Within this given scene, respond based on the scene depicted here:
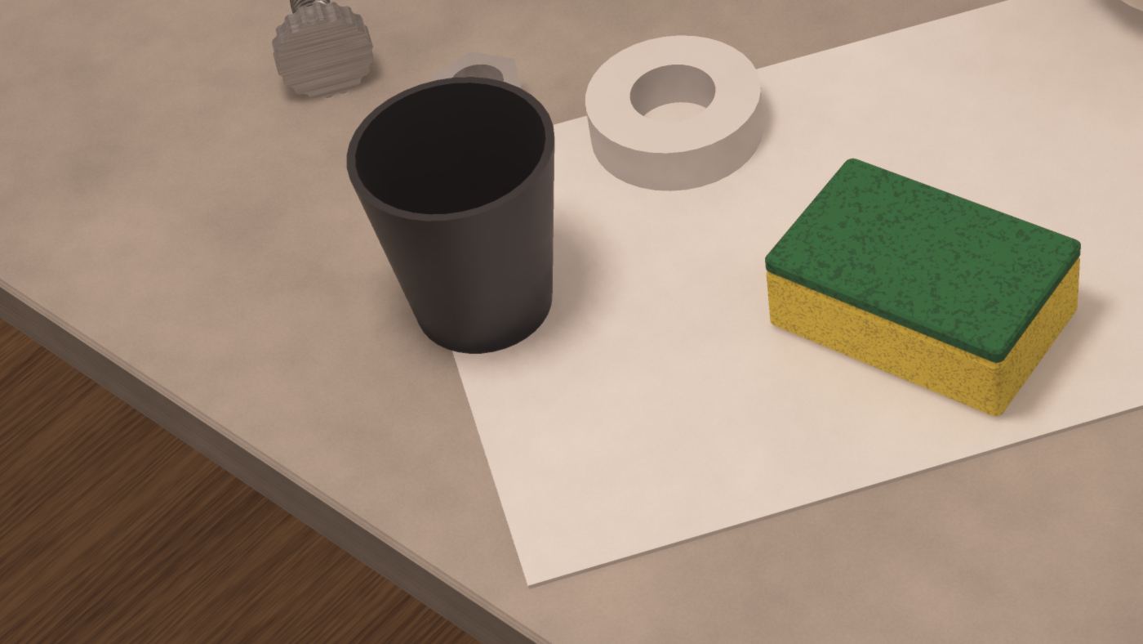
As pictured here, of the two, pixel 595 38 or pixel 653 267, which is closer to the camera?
pixel 653 267

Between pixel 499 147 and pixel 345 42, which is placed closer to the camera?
pixel 499 147

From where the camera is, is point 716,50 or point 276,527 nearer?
point 716,50

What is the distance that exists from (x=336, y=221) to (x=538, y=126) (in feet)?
0.389

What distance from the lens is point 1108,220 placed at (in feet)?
2.626

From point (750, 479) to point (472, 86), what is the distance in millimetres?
165

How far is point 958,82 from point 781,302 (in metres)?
0.142

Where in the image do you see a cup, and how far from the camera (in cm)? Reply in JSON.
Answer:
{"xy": [458, 167], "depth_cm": 79.9}

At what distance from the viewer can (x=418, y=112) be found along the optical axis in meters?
0.781

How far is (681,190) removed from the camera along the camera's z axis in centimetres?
83.7

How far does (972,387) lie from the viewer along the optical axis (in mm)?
740

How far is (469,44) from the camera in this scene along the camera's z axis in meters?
0.912

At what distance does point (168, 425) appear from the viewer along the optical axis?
2.692ft

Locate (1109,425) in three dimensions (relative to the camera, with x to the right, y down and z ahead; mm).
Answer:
(175, 34, 740)

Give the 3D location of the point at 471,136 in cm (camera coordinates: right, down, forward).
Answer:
(-3.5, -6.4, 79.1)

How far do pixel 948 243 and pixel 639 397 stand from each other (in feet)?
0.378

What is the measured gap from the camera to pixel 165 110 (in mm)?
907

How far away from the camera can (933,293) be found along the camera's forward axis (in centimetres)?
74.2

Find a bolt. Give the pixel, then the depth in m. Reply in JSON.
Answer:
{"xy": [322, 48], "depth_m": 0.883}
